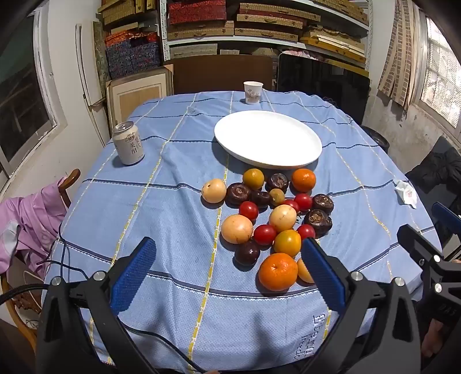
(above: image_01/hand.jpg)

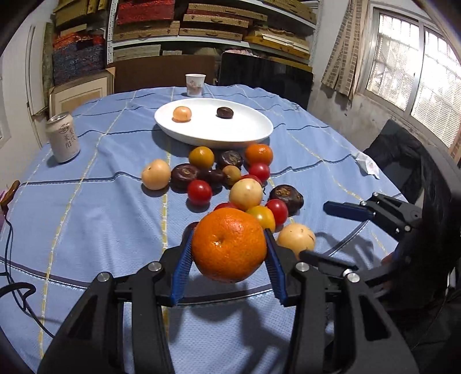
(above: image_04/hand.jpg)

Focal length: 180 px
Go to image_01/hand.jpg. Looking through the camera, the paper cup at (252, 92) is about 22.8 inches away.
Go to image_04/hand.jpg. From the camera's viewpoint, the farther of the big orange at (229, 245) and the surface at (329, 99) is the surface at (329, 99).
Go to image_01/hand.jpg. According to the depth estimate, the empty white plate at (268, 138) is 16.8 inches from the camera.
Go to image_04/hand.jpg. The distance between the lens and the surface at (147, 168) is 8.3 inches.
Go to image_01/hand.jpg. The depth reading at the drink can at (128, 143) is 13.1 inches.
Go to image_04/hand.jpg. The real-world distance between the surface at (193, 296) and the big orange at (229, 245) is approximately 3.3 inches.
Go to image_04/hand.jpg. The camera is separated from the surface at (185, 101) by 16.3 inches.
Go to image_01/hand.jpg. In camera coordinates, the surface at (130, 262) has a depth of 3.0 inches.
